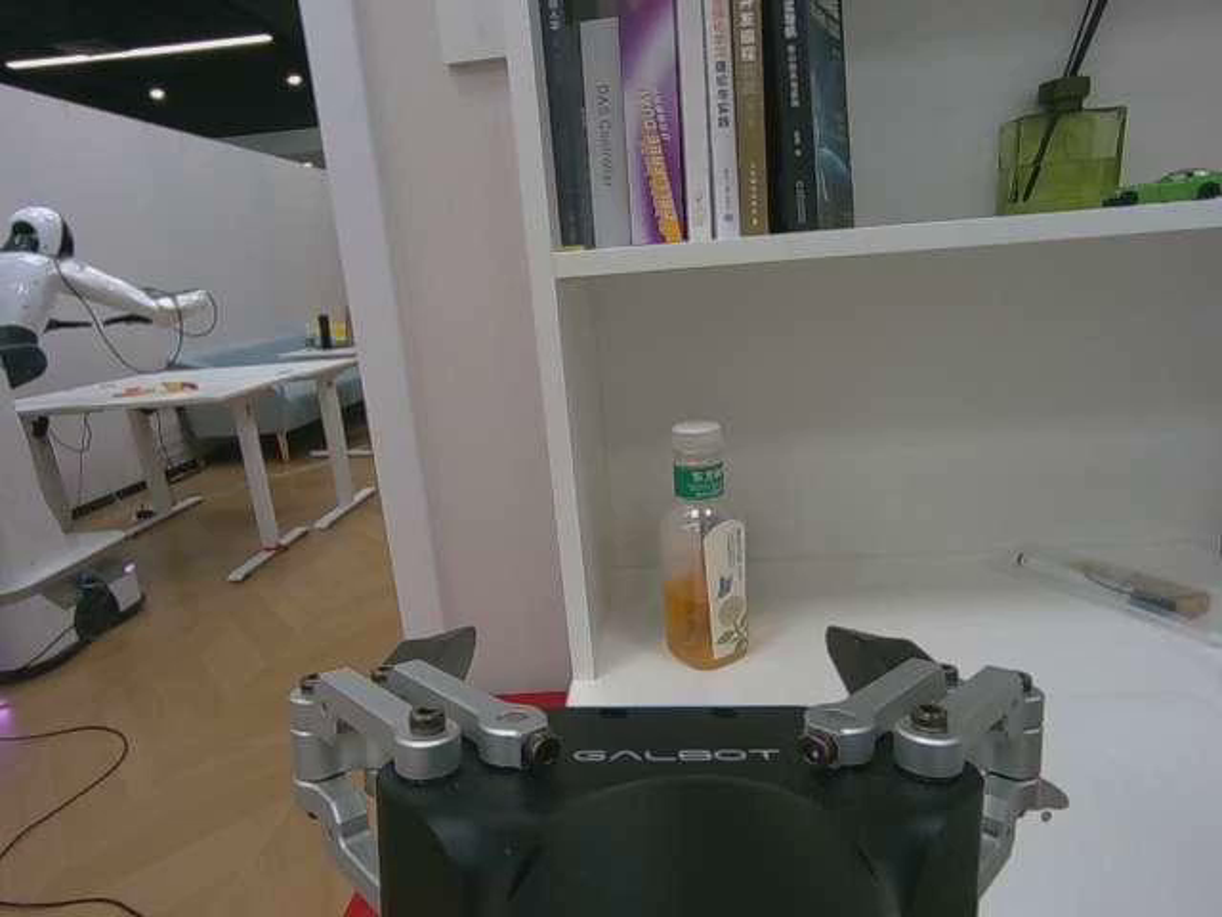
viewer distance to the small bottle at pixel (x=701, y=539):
0.583 metres
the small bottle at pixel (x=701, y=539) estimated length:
0.200 metres
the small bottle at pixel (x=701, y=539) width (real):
0.065 metres
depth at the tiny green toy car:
0.543 metres
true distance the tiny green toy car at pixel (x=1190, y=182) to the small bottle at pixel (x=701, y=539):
0.443 metres
